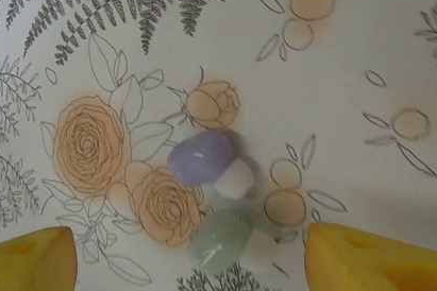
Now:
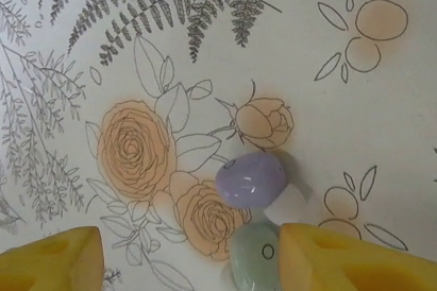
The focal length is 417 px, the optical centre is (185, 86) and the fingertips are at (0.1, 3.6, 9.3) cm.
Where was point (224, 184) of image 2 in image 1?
[176, 164]
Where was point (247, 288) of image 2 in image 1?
[202, 269]
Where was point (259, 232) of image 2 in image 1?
[212, 210]
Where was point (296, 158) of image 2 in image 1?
[242, 135]
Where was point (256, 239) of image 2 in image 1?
[210, 218]
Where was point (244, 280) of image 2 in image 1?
[199, 262]
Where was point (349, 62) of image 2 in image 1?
[286, 41]
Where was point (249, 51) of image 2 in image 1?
[197, 39]
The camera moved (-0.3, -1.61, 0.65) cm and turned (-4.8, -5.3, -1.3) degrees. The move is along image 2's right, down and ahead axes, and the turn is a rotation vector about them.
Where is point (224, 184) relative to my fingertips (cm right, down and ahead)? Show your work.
In image 1: (176, 164)
Lens distortion: small
With the camera's turn undone = (176, 164) rotated by (4.8, 5.3, 1.3) degrees = (213, 129)
Parallax in y = 129 − 184 = -55 px
Pixels from centre = 129 − 86 = 43 px
Depth = (focal length × move down − pixels from centre × move ahead) ÷ parallax = (417 × (-1.61) − 43 × 0.65) ÷ (-55) = (-671.37 − 27.95) ÷ (-55) = -699.32 ÷ (-55) = 12.7 cm
Right of the camera = (x − centre x) × depth ÷ focal length = (224 − 185) × 12.7 ÷ 417 = 1.2 cm
Down from the camera = (y − centre y) × depth ÷ focal length = (184 − 86) × 12.7 ÷ 417 = 3.0 cm
From the fingertips = (right, down, depth) − fingertips = (1.2, 3.0, 12.7) − (0.1, 3.6, 9.3) = (1.1, -0.6, 3.4) cm
If I closed now, would that point be between the fingertips? no
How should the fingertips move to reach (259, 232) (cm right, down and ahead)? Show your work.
In image 1: (212, 210)
Lens distortion: small
With the camera's turn undone = (212, 210) rotated by (4.8, 5.3, 1.3) degrees = (248, 175)
Parallax in y = 175 − 232 = -57 px
Pixels from centre = 175 − 86 = 89 px
Depth = (focal length × move down − pixels from centre × move ahead) ÷ parallax = (417 × (-1.61) − 89 × 0.65) ÷ (-57) = (-671.37 − 57.85) ÷ (-57) = -729.22 ÷ (-57) = 12.8 cm
Right of the camera = (x − centre x) × depth ÷ focal length = (259 − 185) × 12.8 ÷ 417 = 2.3 cm
Down from the camera = (y − centre y) × depth ÷ focal length = (232 − 86) × 12.8 ÷ 417 = 4.5 cm
From the fingertips = (right, down, depth) − fingertips = (2.3, 4.5, 12.8) − (0.1, 3.6, 9.3) = (2.2, 0.9, 3.5) cm
If I closed now, would that point be between the fingertips? no
